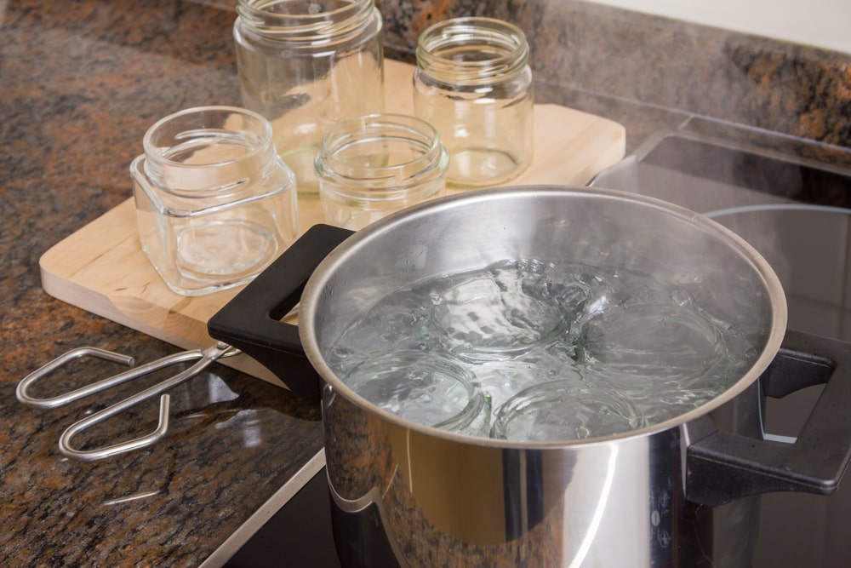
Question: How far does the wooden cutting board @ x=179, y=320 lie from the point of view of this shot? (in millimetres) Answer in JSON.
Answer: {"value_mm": 816}

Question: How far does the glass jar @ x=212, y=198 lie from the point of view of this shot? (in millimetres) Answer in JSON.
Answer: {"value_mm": 834}

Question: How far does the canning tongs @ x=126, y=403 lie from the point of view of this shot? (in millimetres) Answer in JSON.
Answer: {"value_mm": 754}

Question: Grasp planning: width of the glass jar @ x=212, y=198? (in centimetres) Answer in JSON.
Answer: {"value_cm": 8.9}

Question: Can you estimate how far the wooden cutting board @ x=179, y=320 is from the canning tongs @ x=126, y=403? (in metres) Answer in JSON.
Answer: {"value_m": 0.076}

